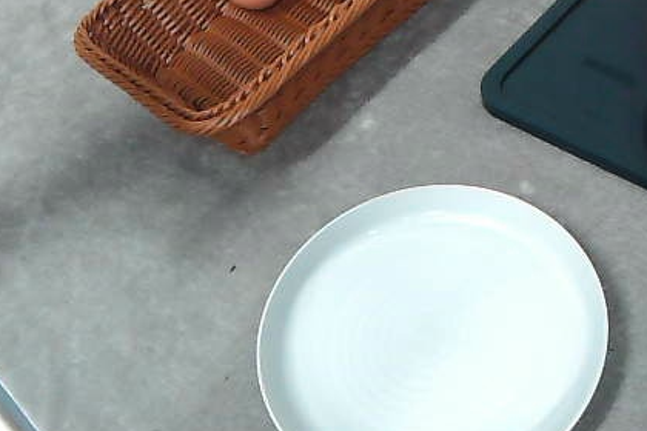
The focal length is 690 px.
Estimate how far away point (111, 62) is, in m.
0.485
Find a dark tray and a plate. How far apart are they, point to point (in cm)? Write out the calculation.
Dark tray: at (583, 83), depth ≈ 43.6 cm
Plate: at (435, 325), depth ≈ 38.2 cm
Difference across the image ≈ 17.9 cm
Depth difference = 43.6 − 38.2 = 5.4 cm
Distance = √(difference across the image² + depth difference²) = √(17.9² + 5.4²) = 18.7 cm
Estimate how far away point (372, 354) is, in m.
0.383
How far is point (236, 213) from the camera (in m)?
0.471
